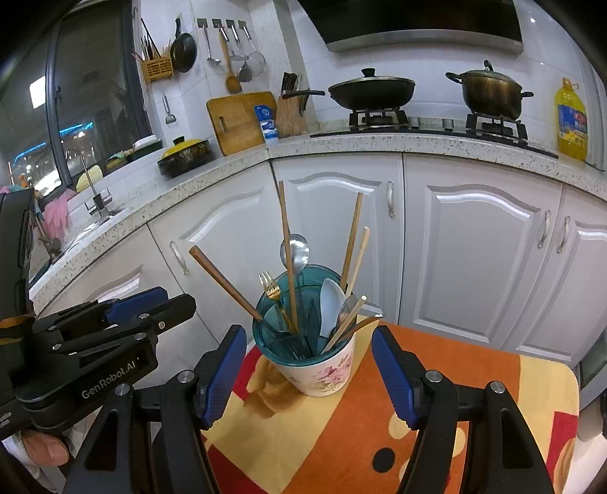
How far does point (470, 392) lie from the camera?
68mm

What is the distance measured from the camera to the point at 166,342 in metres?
0.568

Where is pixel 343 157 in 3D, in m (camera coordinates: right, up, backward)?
(0.104, 0.313, -0.593)

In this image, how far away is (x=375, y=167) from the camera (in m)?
0.561

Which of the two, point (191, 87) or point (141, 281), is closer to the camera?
point (141, 281)

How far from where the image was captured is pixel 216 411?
71mm

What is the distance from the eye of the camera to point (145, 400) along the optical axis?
0.209 feet

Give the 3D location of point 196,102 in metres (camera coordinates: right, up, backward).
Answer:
(-0.515, 0.788, -0.802)

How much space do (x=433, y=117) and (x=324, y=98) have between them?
0.573 meters

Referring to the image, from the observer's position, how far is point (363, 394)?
28.1cm

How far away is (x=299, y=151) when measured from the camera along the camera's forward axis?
25.07 inches

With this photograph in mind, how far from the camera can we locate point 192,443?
4.8 cm

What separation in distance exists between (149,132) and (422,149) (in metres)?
1.213

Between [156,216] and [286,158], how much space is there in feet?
1.450

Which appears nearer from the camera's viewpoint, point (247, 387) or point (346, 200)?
point (247, 387)

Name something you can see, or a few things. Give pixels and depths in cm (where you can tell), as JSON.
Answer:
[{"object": "knife block", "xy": [290, 114], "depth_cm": 91.6}, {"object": "speckled worktop", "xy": [342, 146], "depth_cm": 55.6}, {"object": "cup", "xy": [323, 371], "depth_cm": 22.9}, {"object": "stockpot", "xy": [491, 93]}, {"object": "steel spoon", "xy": [295, 247], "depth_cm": 29.4}, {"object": "teal insert", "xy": [300, 304], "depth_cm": 30.4}]

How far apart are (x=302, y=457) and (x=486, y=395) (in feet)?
0.834
